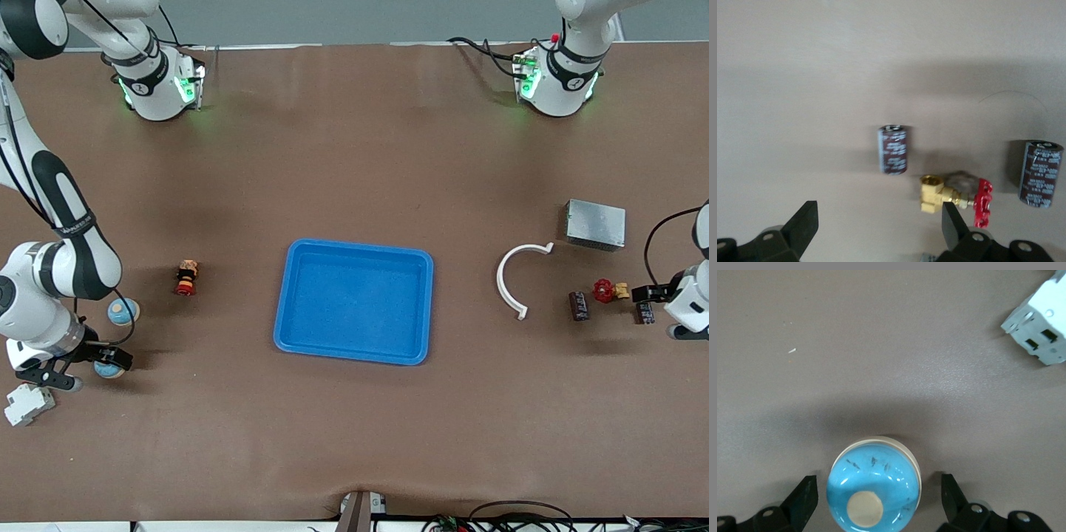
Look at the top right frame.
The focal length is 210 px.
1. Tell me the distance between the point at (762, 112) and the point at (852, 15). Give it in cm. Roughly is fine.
15
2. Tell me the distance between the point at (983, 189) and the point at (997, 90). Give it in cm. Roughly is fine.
10
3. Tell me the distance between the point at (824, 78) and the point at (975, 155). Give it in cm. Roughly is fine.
18
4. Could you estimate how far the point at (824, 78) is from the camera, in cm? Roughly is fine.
23
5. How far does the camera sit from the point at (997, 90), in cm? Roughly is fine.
21
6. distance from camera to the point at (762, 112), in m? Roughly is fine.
0.25
